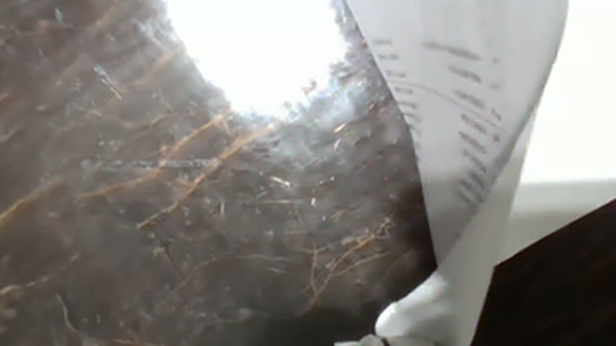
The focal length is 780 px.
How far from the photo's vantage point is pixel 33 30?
0.319m

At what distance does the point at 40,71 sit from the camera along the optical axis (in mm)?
320

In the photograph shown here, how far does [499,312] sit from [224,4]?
6.58 inches

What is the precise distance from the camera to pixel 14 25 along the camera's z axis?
1.045 ft

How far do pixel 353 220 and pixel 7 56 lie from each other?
0.522 feet

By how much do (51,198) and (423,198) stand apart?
0.509 ft

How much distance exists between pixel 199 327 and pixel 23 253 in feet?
0.271

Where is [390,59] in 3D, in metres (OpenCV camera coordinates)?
(0.031, -0.044, 0.306)

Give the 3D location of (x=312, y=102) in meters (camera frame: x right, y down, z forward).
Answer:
(0.002, -0.028, 0.318)

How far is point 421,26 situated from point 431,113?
3.4 cm

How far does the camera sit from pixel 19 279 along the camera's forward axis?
1.081ft

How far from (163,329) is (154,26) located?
12.7 cm

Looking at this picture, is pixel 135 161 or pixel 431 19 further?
pixel 135 161

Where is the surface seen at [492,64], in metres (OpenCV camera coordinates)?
(0.062, -0.036, 0.271)

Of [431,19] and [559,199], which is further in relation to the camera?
[559,199]

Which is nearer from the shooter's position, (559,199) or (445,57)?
(445,57)

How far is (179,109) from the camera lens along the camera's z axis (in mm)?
320

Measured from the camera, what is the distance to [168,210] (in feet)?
1.065

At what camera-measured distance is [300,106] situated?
0.318 metres

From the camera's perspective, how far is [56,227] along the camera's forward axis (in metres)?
0.327

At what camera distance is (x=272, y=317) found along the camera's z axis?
0.328 m
